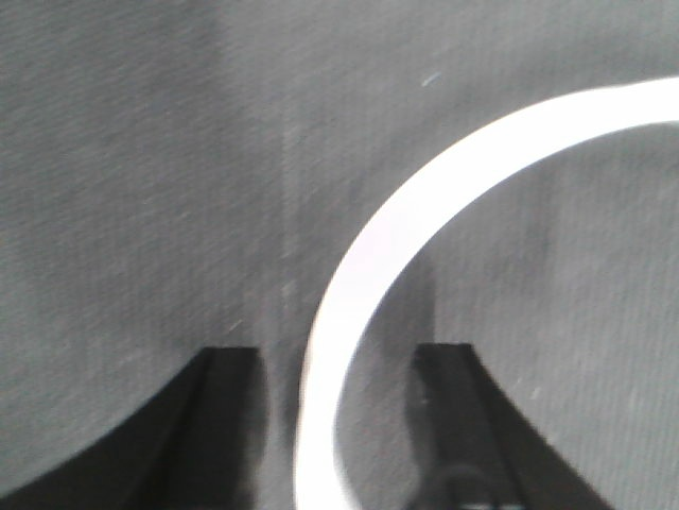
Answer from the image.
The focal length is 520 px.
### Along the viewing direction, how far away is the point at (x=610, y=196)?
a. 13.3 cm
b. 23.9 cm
a

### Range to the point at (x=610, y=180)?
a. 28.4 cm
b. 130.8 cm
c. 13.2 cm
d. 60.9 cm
c

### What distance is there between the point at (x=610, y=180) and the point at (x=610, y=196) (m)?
0.004 m.

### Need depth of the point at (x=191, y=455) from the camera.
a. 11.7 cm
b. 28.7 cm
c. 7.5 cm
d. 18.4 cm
c

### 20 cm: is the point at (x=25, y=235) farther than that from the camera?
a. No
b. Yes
a

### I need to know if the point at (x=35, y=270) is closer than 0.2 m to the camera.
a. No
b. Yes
b

